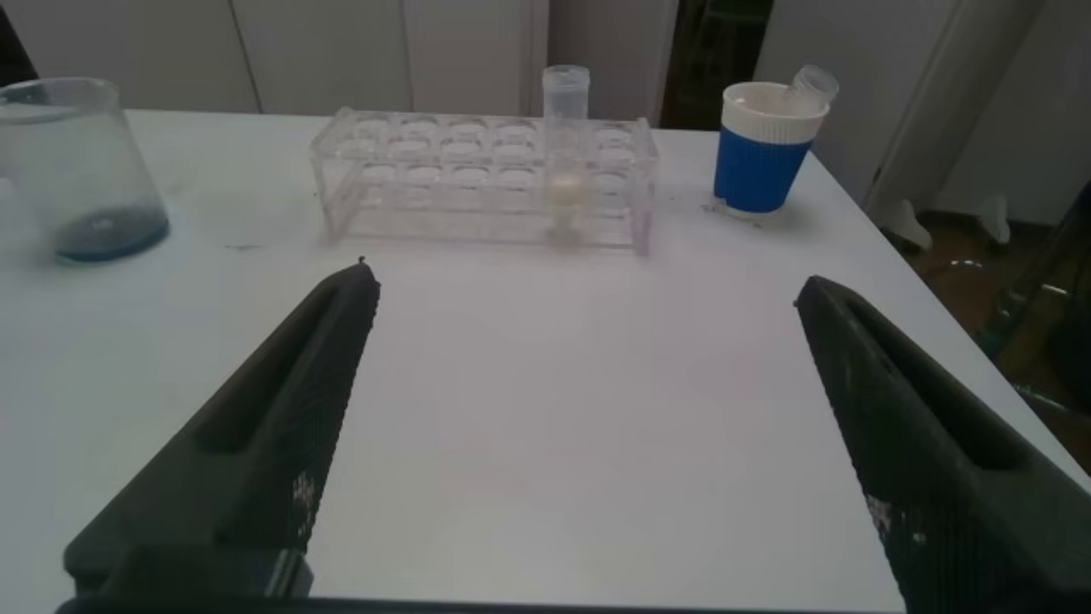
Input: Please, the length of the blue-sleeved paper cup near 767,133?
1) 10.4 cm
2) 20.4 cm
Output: 1)
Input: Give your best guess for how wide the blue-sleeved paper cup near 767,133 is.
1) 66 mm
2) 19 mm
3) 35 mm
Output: 1)
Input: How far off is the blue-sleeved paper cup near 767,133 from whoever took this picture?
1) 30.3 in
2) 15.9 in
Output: 2)
